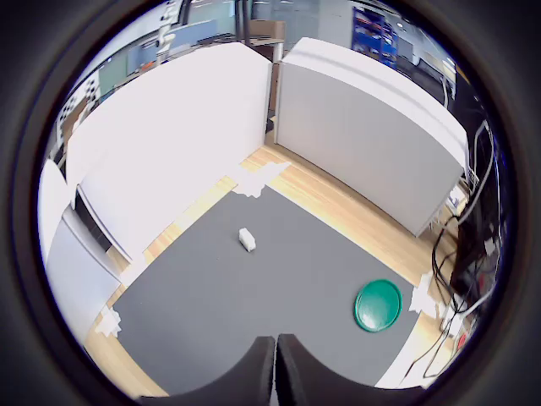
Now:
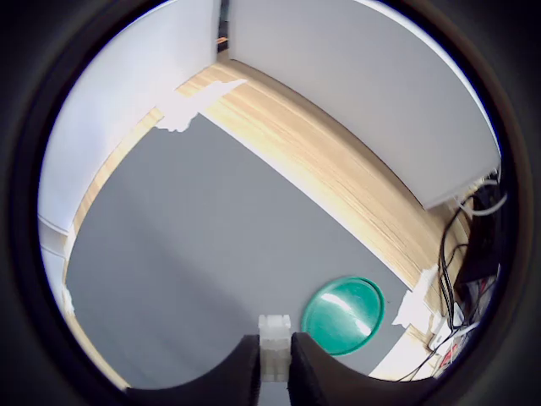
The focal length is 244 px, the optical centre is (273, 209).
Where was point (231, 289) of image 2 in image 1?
[306, 295]
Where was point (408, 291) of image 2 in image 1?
[415, 288]
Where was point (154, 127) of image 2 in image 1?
[231, 191]
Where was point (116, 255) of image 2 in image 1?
[205, 281]
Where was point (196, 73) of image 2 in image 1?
[252, 153]
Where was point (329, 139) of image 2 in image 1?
[352, 203]
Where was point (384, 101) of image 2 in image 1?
[385, 170]
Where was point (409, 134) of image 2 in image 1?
[401, 188]
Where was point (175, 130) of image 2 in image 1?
[251, 196]
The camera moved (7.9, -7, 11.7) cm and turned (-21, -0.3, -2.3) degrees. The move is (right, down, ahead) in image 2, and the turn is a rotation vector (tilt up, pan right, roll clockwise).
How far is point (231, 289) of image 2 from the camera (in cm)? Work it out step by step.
Match in image 1: (306, 295)
Lens distortion: too large to triangulate
Depth by eye ≈ 19.7 cm
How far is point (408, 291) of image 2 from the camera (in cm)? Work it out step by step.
Match in image 1: (415, 288)
Lens distortion: too large to triangulate
Depth by eye ≈ 20.9 cm
